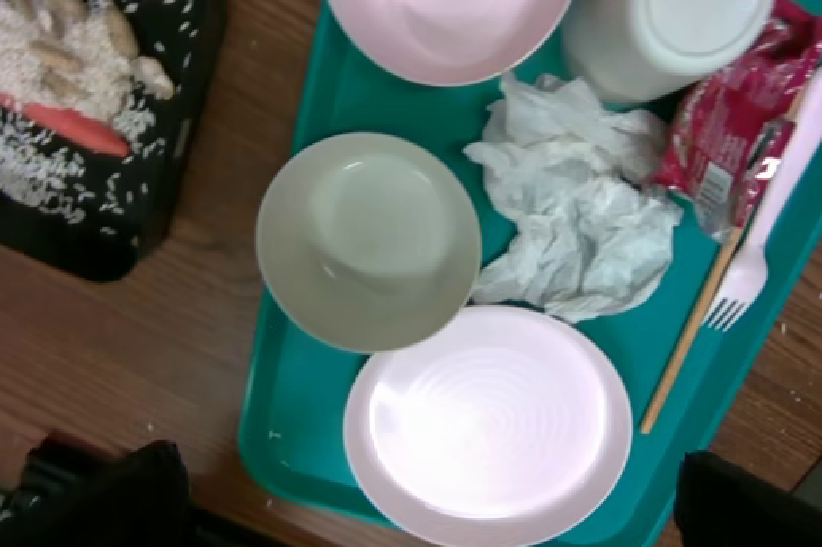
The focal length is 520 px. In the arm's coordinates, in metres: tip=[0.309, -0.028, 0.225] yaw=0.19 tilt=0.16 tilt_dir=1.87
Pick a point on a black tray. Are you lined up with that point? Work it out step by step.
Black tray: at (97, 255)
Going straight down, the gripper lands at: (438, 237)
Offset right in the picture ≈ -0.213 m
Offset up in the picture ≈ -0.016 m
Picture right, in the arm's axes = (cos(yaw), sin(yaw)) = (cos(0.19), sin(0.19)) = (0.982, 0.189)
Picture up, in the arm's axes = (-sin(yaw), cos(yaw)) = (-0.189, 0.982)
Move = offset right * picture right + offset up * picture up = -0.213 * (0.982, 0.189) + (-0.016) * (-0.189, 0.982) = (-0.206, -0.056) m
Goal = tip + move = (0.309, -0.028) + (-0.206, -0.056) = (0.103, -0.084) m
Length of the move = sqrt((-0.206)^2 + (-0.056)^2) = 0.213 m
Lined up (within 0.02 m)? 0.213 >= 0.02, so no
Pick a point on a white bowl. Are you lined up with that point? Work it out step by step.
White bowl: at (488, 422)
Going straight down, the gripper lands at: (438, 237)
Offset right in the picture ≈ 0.036 m
Offset up in the picture ≈ -0.130 m
Picture right, in the arm's axes = (cos(yaw), sin(yaw)) = (cos(0.19), sin(0.19)) = (0.982, 0.189)
Picture up, in the arm's axes = (-sin(yaw), cos(yaw)) = (-0.189, 0.982)
Move = offset right * picture right + offset up * picture up = 0.036 * (0.982, 0.189) + (-0.130) * (-0.189, 0.982) = (0.060, -0.121) m
Goal = tip + move = (0.309, -0.028) + (0.060, -0.121) = (0.369, -0.149) m
Length of the move = sqrt(0.060^2 + (-0.121)^2) = 0.135 m
Lined up (within 0.02 m)? 0.135 >= 0.02, so no
